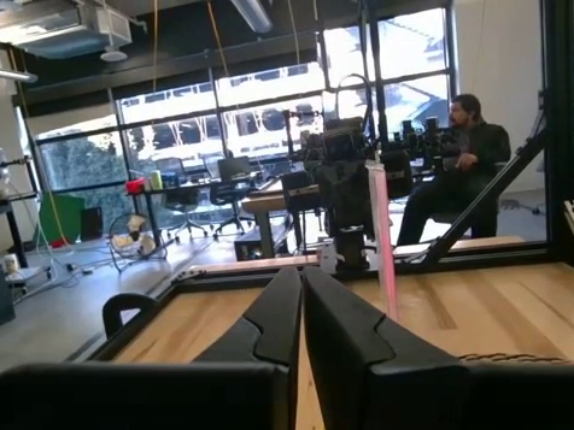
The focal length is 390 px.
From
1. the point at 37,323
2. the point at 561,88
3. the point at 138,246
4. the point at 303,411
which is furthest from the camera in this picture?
the point at 138,246

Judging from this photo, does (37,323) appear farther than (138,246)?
No

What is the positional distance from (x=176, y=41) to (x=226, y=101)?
0.901 metres

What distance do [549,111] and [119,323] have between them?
2.762 ft

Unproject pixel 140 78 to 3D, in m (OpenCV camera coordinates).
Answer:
(-1.726, -1.603, 4.504)

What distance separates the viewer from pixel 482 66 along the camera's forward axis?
376.6cm

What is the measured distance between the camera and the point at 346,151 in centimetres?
60.2

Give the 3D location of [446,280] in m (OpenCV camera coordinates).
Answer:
(0.285, 0.117, 0.712)

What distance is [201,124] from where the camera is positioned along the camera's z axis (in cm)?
447.3

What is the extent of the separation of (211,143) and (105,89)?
147.9cm

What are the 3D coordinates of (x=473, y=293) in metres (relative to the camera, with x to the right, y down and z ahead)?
(0.300, 0.127, 0.642)

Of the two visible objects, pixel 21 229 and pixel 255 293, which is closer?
pixel 255 293

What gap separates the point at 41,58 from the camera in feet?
15.097

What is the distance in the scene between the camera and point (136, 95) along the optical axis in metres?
4.540

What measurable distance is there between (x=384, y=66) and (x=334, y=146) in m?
3.707

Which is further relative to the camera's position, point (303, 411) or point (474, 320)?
point (474, 320)

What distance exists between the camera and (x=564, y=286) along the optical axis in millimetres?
625

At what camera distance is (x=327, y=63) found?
4.044 metres

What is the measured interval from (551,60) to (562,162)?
0.168 m

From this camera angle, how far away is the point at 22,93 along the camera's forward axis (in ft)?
15.428

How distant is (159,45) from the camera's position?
4428 mm

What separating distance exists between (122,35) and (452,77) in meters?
3.538

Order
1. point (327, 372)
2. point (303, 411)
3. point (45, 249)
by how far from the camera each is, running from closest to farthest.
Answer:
point (327, 372)
point (303, 411)
point (45, 249)
